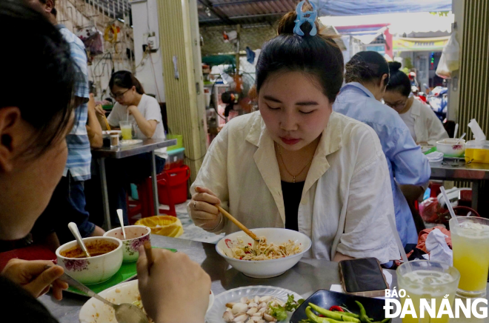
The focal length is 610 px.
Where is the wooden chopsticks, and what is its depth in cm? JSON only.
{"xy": [238, 223], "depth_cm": 125.1}
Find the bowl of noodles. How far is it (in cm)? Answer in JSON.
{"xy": [264, 251], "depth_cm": 123.2}
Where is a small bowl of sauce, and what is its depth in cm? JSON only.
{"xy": [94, 263], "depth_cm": 110.6}
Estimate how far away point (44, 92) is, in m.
0.786
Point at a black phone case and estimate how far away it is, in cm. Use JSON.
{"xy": [363, 277], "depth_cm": 108.3}
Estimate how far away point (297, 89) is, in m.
1.308
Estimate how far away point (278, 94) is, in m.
1.320
